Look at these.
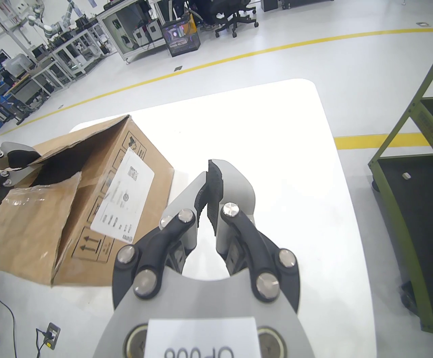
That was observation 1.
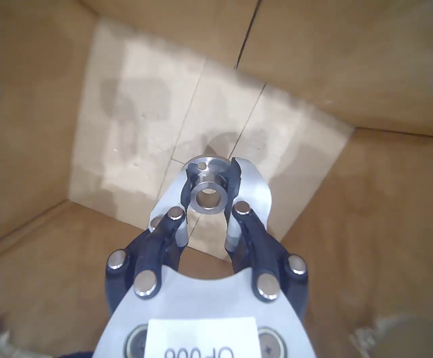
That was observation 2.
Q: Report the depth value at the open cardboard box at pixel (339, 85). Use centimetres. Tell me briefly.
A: The depth is 9.3 cm.
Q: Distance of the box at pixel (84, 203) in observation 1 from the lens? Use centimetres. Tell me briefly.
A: Maybe 18.2 cm.
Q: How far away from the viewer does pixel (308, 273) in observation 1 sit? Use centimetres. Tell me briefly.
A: About 21.1 cm.
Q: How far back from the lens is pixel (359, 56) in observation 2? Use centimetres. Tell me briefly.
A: Pixel (359, 56) in observation 2 sits about 6.2 cm away.
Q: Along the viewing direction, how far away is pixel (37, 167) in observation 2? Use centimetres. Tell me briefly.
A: Depth: 15.1 cm.
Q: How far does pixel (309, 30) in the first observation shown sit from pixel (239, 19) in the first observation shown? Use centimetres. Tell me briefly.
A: Somewhere around 107.6 cm.
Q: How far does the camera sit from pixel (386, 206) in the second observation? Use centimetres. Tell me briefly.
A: It's roughly 10.6 cm from the lens.
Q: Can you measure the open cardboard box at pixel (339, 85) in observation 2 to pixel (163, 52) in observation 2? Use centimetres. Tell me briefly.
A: The distance is about 15.3 cm.
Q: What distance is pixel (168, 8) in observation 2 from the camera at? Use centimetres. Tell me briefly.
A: Around 9.1 cm.
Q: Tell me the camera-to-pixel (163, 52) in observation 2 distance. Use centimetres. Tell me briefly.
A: Maybe 15.6 cm.
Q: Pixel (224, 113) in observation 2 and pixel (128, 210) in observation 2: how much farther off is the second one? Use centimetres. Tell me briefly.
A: 4.1 cm.
